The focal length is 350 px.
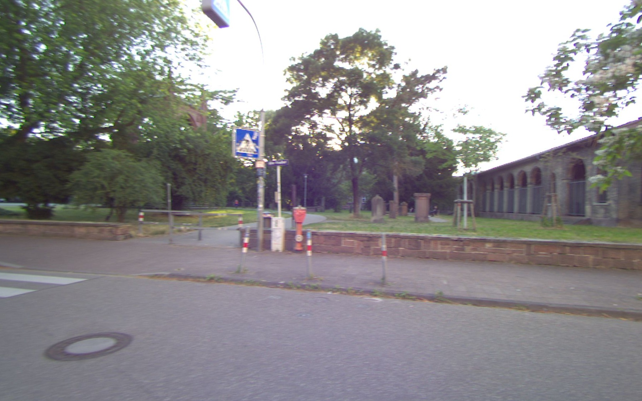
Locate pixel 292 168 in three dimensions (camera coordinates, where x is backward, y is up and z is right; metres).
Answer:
(-53.94, 4.73, -4.30)

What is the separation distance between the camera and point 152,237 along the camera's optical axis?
12.0m

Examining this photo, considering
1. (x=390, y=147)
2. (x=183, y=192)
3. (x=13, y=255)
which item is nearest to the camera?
(x=13, y=255)

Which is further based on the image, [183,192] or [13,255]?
[183,192]

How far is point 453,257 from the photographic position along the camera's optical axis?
9039 mm

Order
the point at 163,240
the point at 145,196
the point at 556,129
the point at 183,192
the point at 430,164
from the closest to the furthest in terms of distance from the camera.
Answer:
the point at 556,129
the point at 163,240
the point at 145,196
the point at 183,192
the point at 430,164

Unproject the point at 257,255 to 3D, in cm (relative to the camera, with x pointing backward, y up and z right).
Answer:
(-917, -137, -164)

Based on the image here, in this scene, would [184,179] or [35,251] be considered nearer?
[35,251]

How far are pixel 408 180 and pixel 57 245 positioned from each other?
41.8 m

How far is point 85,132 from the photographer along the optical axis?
16.5 meters

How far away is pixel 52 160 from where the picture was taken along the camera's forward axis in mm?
15222

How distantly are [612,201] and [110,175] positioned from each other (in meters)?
26.6

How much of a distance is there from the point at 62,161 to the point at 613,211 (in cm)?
2908

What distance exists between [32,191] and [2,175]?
1.18m

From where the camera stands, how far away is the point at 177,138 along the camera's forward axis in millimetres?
22478

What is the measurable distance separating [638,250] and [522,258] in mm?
2484

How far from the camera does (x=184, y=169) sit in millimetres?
22814

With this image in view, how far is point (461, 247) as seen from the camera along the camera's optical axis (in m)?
9.12

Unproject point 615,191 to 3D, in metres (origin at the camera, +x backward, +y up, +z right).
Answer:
(-20.86, 0.54, 17.52)

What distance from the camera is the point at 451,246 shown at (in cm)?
917

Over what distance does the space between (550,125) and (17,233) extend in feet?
56.1

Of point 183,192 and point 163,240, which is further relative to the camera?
point 183,192

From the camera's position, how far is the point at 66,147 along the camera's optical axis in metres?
15.1
